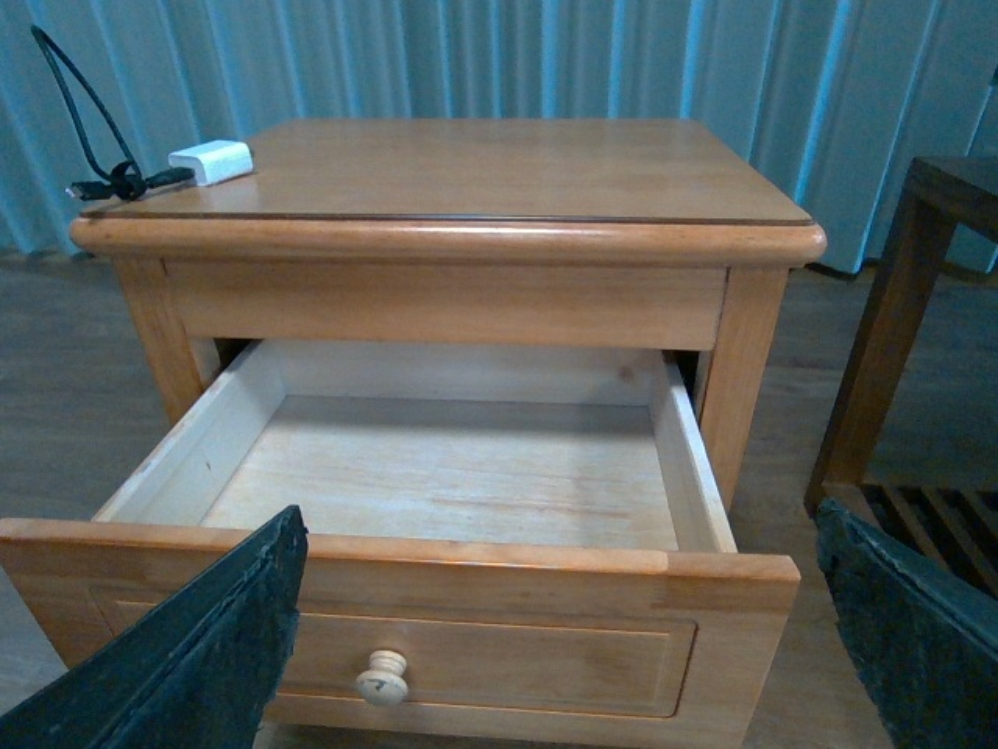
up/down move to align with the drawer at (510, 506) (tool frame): down: 23.0 centimetres
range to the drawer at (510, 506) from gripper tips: 35.1 centimetres
